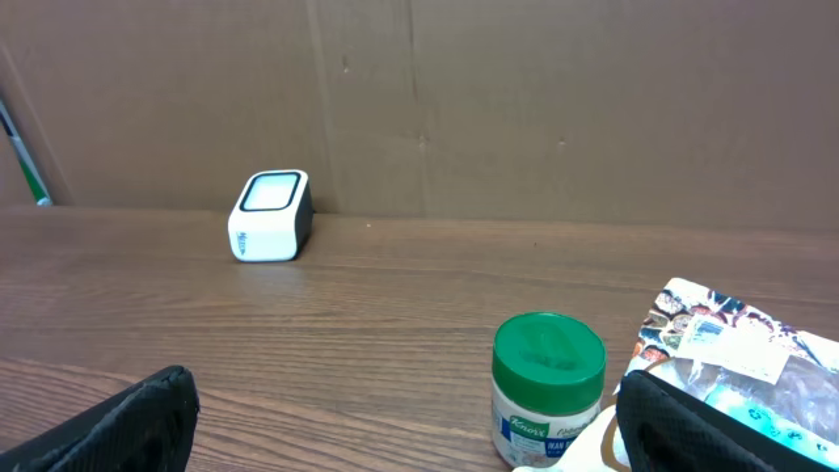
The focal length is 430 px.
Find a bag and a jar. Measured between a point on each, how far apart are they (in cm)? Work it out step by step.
Bag: at (734, 344), depth ≈ 24.3 cm
Jar: at (547, 391), depth ≈ 22.8 cm
Offset in the image plane ≈ 11.5 cm
Depth offset = 24.3 − 22.8 = 1.5 cm
Total distance = √(offset in the image plane² + depth offset²) = √(11.5² + 1.5²) = 11.6 cm
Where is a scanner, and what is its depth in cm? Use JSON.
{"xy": [272, 215], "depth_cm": 54.4}
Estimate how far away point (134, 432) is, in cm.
7.3
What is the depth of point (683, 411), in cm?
7.4
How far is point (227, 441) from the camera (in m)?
0.307
